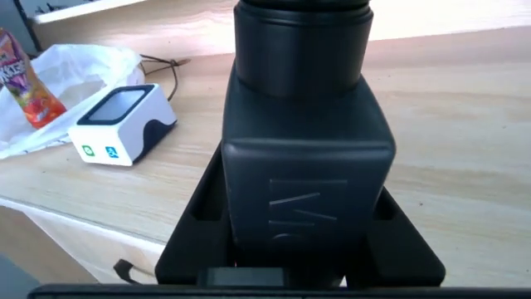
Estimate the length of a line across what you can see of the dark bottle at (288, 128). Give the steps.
Real span ~ 3.6 cm
Edge pixels: (223, 128), (388, 128)
Apparent span = 388 - 223 = 165 px
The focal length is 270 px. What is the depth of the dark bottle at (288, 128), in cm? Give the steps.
Depth = focal length * real span / apparent span = 270 * 3.6 / 165 = 5.9 cm
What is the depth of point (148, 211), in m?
0.288
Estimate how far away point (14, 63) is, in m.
0.472
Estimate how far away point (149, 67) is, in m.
0.721
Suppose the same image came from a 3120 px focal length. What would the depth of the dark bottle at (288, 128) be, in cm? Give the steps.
Depth = focal length * real span / apparent span = 3120 * 3.6 / 165 = 68.1 cm
